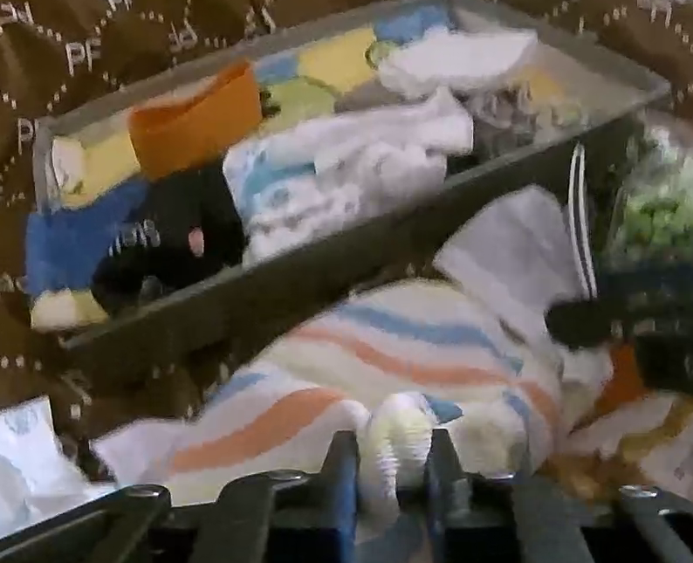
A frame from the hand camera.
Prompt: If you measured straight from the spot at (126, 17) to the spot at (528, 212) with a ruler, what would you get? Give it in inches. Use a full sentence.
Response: The vector from the spot at (126, 17) to the spot at (528, 212) has a length of 15.4 in.

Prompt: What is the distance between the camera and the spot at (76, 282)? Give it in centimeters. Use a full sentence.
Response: The distance from the camera to the spot at (76, 282) is 28.7 cm.

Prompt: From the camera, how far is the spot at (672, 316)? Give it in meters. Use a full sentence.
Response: The spot at (672, 316) appears at a camera distance of 0.173 m.

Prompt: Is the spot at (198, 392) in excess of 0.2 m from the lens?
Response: Yes

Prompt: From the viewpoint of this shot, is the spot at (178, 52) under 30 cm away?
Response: No

